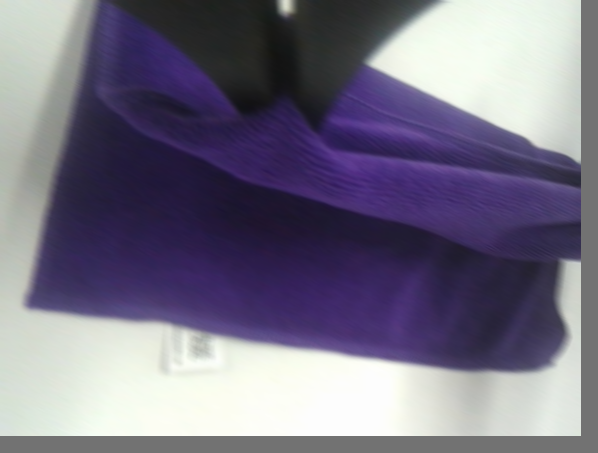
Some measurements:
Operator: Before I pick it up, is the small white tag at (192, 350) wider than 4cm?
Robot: no
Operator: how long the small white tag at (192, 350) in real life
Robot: about 2.7cm
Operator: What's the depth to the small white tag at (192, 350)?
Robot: about 20.4cm
